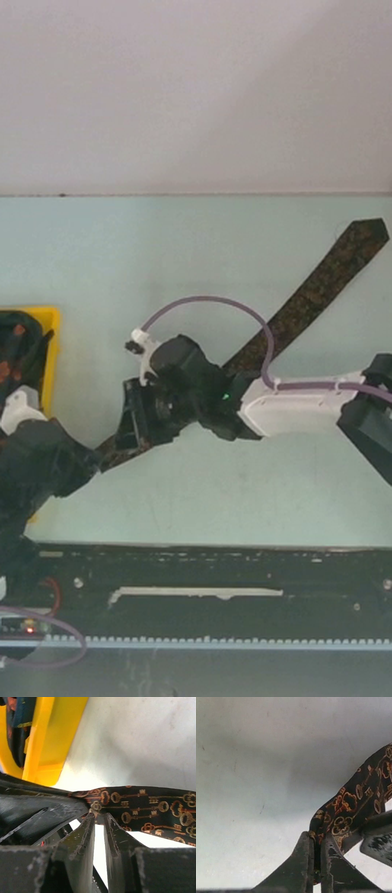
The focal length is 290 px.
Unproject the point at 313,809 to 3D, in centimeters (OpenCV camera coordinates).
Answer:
(1.4, 1.0, 19.7)

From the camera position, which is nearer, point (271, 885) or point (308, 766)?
point (271, 885)

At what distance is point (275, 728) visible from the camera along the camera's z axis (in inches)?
6.90

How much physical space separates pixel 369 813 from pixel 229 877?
9.2cm

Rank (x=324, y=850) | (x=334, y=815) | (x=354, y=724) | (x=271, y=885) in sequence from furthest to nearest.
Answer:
(x=354, y=724)
(x=334, y=815)
(x=324, y=850)
(x=271, y=885)

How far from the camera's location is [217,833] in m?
0.169

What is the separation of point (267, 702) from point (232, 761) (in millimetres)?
40

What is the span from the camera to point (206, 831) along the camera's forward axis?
166 mm

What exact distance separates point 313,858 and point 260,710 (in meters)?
0.099

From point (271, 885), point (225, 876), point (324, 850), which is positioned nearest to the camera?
point (271, 885)

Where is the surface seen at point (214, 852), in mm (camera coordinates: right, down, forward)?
(-45, 33, 170)

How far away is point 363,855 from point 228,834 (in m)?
0.113

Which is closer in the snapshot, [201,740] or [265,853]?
[201,740]

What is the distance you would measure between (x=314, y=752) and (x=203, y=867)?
97mm

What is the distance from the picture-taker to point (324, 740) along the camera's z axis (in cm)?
19.3

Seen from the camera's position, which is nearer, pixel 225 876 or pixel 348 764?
pixel 225 876

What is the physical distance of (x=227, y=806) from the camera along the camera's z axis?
0.169 metres

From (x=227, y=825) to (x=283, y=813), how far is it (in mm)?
36

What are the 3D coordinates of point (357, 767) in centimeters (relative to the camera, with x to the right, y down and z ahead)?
(4.7, -2.0, 21.0)

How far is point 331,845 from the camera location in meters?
0.118

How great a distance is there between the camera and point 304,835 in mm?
137

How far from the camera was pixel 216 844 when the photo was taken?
0.169 m

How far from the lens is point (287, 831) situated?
0.190 m
